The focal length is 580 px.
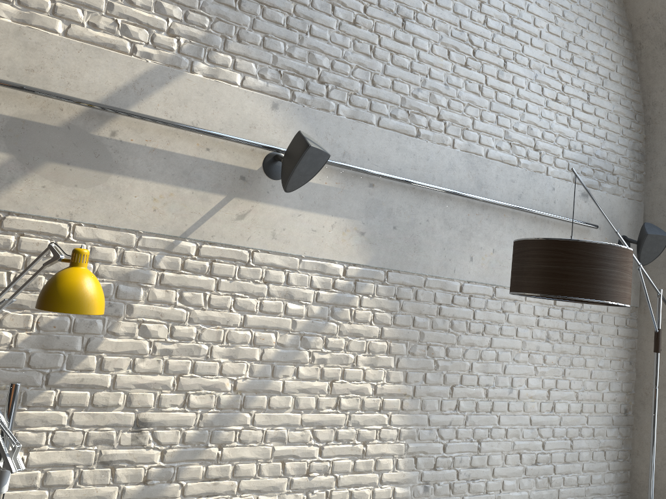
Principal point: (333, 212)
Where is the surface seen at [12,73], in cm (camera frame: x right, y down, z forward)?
(-133, -57, 238)

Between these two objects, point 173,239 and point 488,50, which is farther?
point 488,50

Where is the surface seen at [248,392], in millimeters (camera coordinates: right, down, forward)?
(-411, 876, 2790)

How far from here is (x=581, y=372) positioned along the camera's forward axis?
3.92 meters

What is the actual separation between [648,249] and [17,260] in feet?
12.5

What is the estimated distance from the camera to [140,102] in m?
2.62

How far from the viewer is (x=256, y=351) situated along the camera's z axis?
9.24 feet

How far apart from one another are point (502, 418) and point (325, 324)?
1.40m

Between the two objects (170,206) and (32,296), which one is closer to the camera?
(32,296)

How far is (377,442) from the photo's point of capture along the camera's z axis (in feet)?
10.2

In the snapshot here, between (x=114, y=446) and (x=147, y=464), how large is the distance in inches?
6.8

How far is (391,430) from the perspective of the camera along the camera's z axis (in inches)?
124

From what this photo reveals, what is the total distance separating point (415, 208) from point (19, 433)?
2210 millimetres

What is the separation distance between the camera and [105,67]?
2.56 metres

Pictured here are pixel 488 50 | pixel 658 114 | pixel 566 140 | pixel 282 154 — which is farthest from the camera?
pixel 658 114

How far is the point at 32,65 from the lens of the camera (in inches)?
95.0

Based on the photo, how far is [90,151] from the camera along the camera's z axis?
98.6 inches

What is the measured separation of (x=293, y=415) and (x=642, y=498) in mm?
2789

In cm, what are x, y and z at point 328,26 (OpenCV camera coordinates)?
(-3, -101, 312)

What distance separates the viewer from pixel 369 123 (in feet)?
10.6

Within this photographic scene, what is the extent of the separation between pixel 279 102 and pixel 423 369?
5.57 feet

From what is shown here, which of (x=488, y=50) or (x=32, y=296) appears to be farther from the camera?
(x=488, y=50)

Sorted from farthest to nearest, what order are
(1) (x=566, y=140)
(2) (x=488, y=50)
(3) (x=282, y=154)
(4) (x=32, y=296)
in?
(1) (x=566, y=140), (2) (x=488, y=50), (3) (x=282, y=154), (4) (x=32, y=296)
